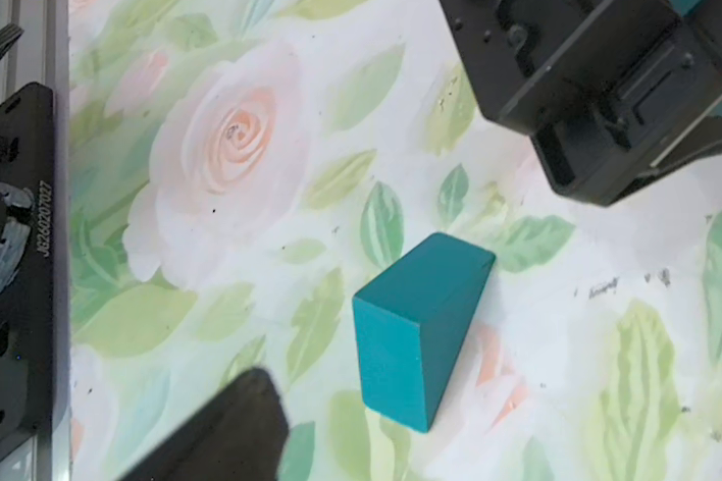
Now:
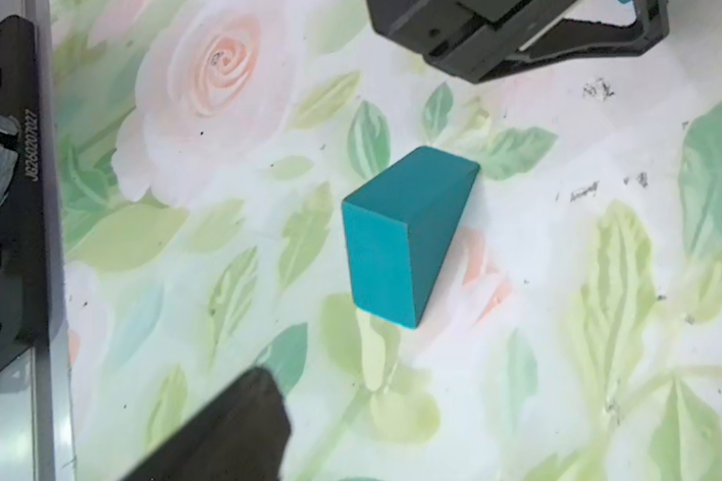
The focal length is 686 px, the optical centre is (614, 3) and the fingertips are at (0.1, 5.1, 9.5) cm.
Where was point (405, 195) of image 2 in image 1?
[420, 290]
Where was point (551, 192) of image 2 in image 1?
[569, 287]
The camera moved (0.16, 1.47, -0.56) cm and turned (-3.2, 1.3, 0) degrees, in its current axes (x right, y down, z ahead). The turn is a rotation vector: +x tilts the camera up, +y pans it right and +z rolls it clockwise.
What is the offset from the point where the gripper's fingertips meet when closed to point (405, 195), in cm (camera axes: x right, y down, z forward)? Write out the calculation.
Match in image 1: (420, 290)
Lens distortion: small, but non-square pixels can throw off triangulation
Estimated depth ≈ 23.9 cm
Right of the camera ≈ -7.3 cm
Down from the camera ≈ 6.2 cm
From the fingertips = (right, down, depth) − fingertips = (-7.3, 6.2, 23.9) − (0.1, 5.1, 9.5) = (-7.4, 1.1, 14.4) cm
Between the fingers? no
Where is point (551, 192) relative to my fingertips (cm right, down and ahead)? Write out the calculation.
Match in image 1: (569, 287)
Lens distortion: small, but non-square pixels can throw off triangulation
Estimated depth ≈ 24.3 cm
Right of the camera ≈ -2.2 cm
Down from the camera ≈ 6.2 cm
From the fingertips = (right, down, depth) − fingertips = (-2.2, 6.2, 24.3) − (0.1, 5.1, 9.5) = (-2.3, 1.1, 14.8) cm
Between the fingers? no
